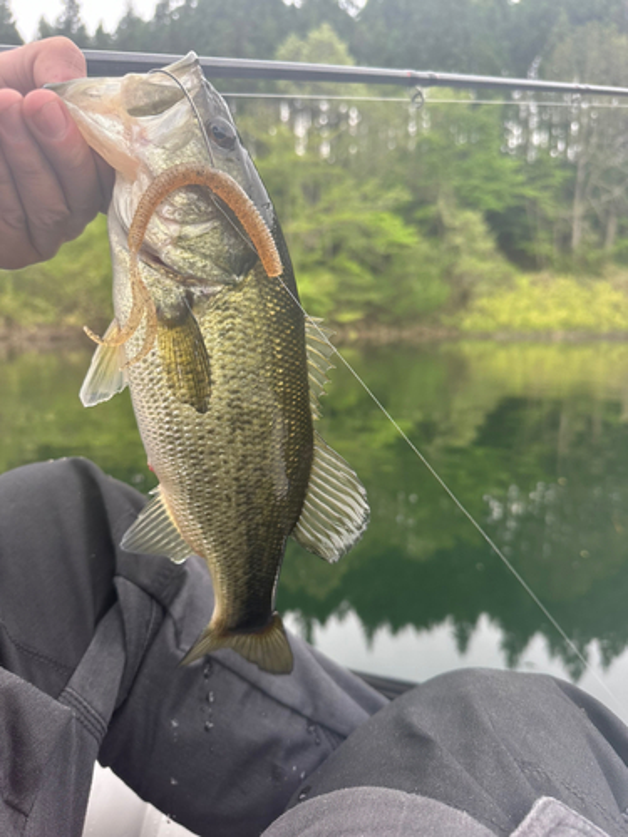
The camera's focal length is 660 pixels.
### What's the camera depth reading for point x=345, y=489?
~39.2 cm

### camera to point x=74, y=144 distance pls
~33.7 cm

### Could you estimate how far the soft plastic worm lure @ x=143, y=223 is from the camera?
~29.1 cm

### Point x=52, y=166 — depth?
~35.3 cm

